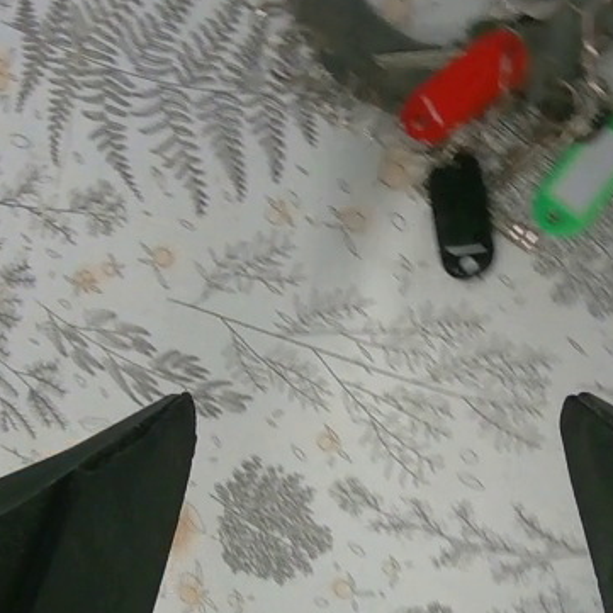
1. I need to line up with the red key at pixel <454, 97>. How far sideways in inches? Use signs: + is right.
1.0
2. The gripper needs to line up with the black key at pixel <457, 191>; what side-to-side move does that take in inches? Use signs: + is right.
1.1
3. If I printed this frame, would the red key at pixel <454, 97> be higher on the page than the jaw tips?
yes
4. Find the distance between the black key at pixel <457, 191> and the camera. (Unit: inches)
9.8
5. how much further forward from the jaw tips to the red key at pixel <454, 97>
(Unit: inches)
4.9
